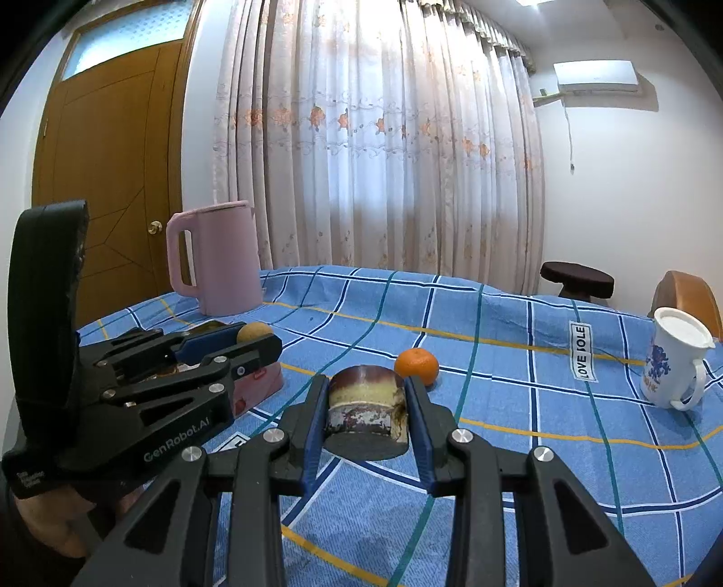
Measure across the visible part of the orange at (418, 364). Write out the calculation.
Real size ≈ 4.5 cm
Endpoints: (397, 357), (438, 372)
Size in the image = sqrt((438 - 397)^2 + (372 - 357)^2) = 44 px
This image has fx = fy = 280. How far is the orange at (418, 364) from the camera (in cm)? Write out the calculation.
Distance from the camera = focal length * real size / size in the image = 280 * 4.5 / 44 = 28.6 cm
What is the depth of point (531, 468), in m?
0.06
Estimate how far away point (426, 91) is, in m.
1.15
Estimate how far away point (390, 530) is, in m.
0.13
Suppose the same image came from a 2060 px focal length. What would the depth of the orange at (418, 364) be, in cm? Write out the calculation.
Distance from the camera = focal length * real size / size in the image = 2060 * 4.5 / 44 = 210.7 cm
